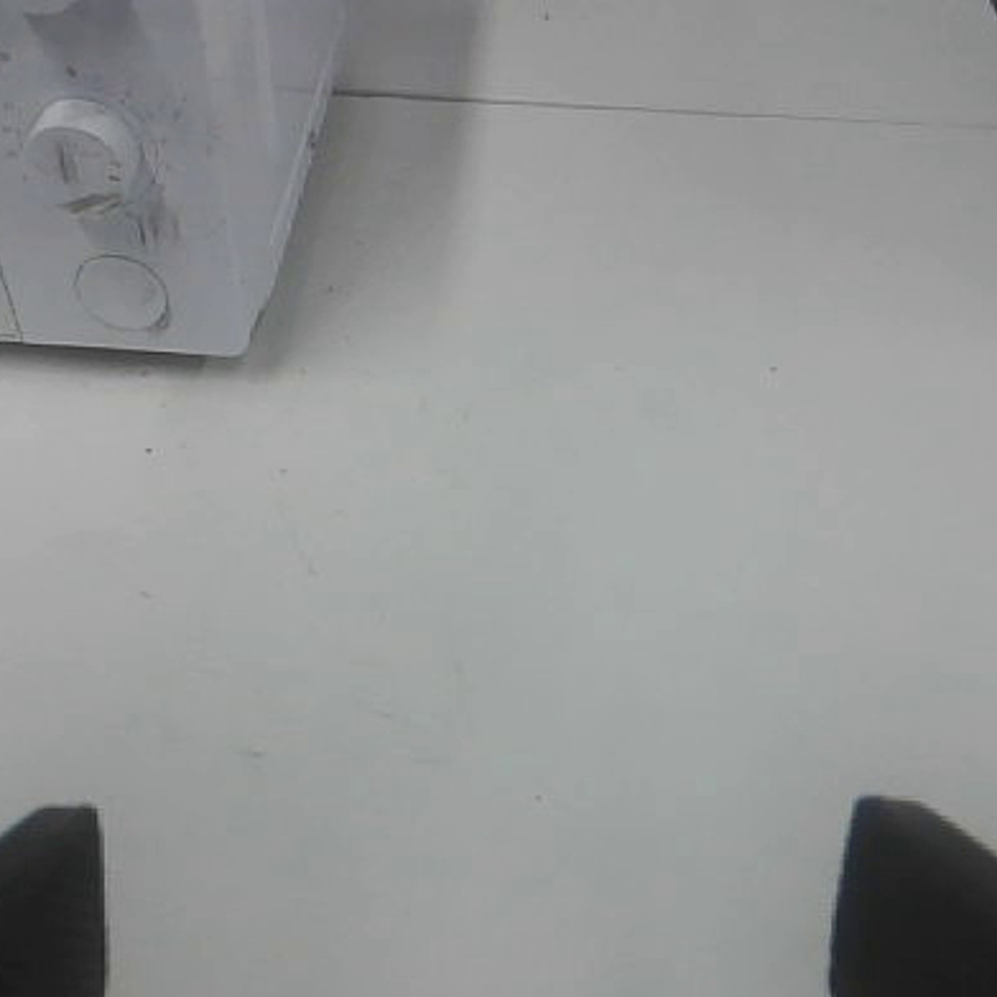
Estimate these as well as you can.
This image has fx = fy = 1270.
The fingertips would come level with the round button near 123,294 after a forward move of 41.3 cm.
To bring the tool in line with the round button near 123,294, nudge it left.
